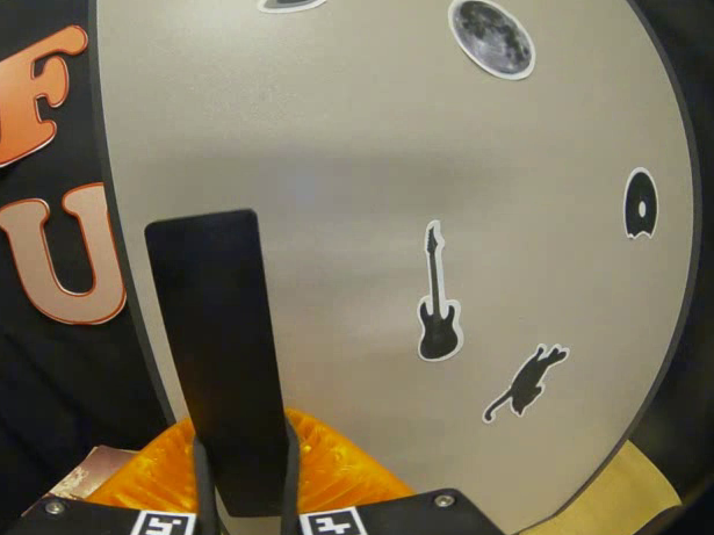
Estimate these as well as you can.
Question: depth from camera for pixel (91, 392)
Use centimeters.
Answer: The camera is separated from pixel (91, 392) by 56.7cm.

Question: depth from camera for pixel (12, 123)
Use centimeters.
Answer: The camera is separated from pixel (12, 123) by 43.4cm.

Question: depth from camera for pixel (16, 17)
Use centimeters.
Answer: The camera is separated from pixel (16, 17) by 37.4cm.

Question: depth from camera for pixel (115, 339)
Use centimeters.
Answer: The camera is separated from pixel (115, 339) by 55.7cm.

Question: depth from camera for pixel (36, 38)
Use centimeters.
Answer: The camera is separated from pixel (36, 38) by 40.6cm.

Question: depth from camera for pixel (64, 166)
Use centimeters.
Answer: The camera is separated from pixel (64, 166) by 48.1cm.

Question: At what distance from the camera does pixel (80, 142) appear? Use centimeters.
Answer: Looking through the camera, pixel (80, 142) is about 47.9cm away.

